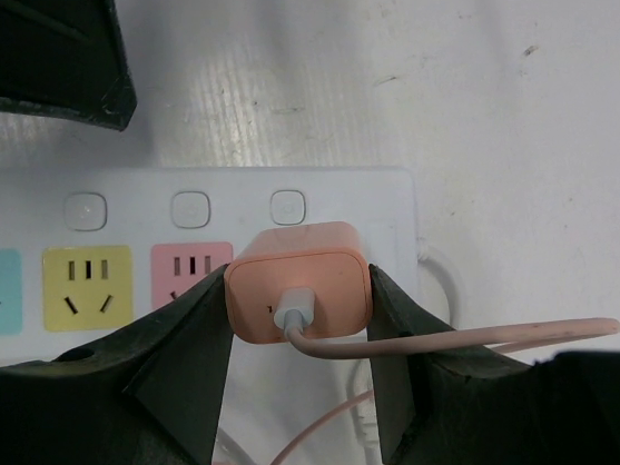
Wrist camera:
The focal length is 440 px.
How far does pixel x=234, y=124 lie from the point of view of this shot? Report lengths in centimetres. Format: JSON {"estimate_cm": 21.9}
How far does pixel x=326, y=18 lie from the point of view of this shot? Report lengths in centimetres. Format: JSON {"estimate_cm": 22.7}
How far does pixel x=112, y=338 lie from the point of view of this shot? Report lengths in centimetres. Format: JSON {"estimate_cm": 8.7}
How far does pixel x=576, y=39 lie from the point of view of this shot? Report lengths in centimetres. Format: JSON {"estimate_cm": 25.3}
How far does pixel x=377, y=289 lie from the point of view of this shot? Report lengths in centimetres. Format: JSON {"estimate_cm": 11.9}
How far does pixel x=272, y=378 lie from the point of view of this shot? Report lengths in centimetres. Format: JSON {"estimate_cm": 22.3}
